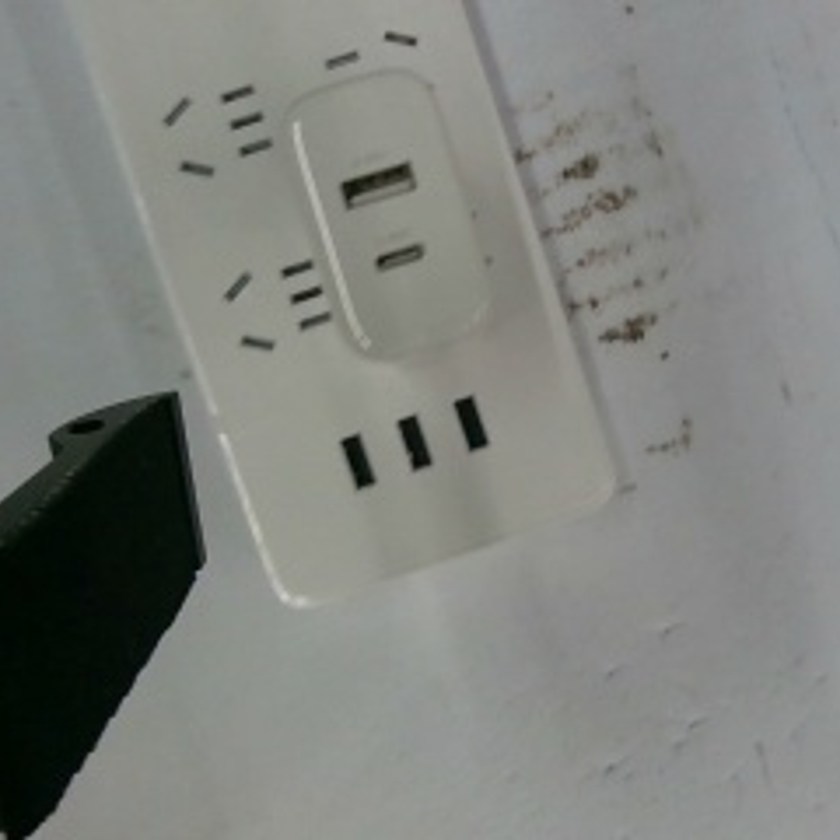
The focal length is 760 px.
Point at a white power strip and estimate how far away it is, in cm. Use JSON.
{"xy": [306, 117], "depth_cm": 17.4}
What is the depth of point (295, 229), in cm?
17.5
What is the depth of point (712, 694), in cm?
21.4
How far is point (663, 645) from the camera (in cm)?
21.3
